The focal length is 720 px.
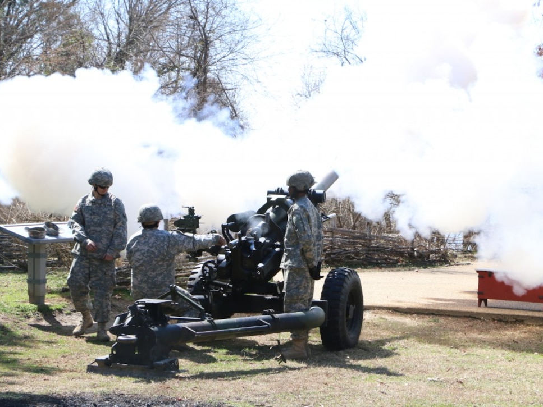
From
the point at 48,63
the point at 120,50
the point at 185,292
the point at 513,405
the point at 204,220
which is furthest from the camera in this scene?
the point at 120,50

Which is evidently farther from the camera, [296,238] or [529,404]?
[296,238]

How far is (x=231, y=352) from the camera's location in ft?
25.2

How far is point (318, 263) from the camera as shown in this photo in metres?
7.46

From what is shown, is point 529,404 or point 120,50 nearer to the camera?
point 529,404

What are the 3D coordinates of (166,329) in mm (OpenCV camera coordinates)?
(-889, 1070, 6131)

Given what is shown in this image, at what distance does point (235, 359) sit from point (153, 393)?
2042 millimetres

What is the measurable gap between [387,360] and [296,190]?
1.95 metres

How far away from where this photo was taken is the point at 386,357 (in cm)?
743

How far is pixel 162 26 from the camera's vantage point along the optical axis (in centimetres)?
2362

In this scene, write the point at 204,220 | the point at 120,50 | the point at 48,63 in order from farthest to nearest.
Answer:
the point at 120,50 → the point at 48,63 → the point at 204,220

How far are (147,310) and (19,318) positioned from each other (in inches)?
122

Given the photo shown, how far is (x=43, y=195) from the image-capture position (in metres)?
12.5

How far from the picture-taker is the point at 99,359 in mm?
6055

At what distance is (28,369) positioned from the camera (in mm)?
6193

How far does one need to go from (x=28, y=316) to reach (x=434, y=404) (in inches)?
210

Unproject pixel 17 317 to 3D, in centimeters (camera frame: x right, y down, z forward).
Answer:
(-300, 135, 856)

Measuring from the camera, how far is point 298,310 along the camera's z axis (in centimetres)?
735

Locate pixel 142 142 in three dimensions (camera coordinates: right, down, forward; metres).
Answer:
(-2.27, -1.08, 12.80)

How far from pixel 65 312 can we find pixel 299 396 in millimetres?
4703

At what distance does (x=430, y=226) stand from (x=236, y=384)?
6.15 m

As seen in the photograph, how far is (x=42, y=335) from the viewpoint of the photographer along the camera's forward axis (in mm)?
7999

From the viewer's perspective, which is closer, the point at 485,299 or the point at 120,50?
the point at 485,299
